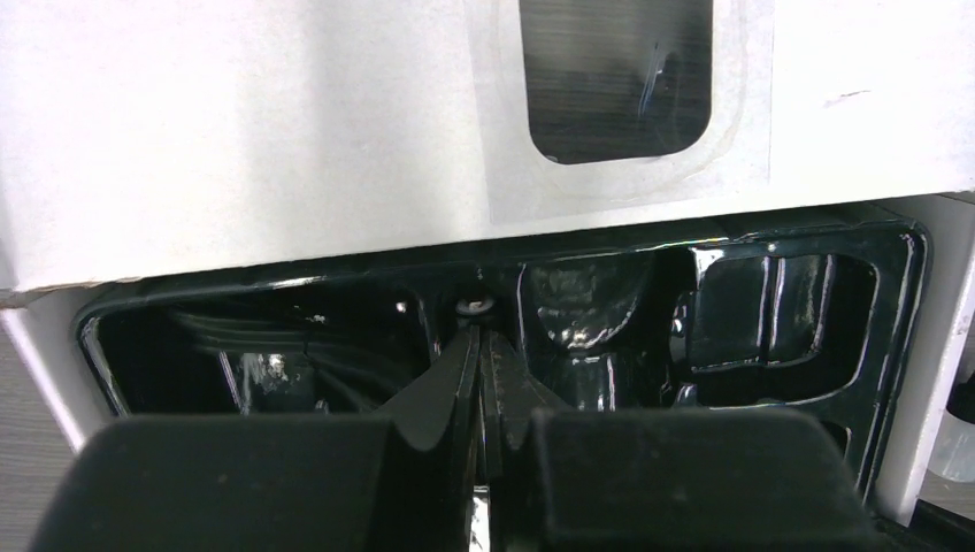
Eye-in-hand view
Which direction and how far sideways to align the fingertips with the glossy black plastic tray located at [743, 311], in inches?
right by 3.4
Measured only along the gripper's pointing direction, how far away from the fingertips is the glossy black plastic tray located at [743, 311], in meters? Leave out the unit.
0.014
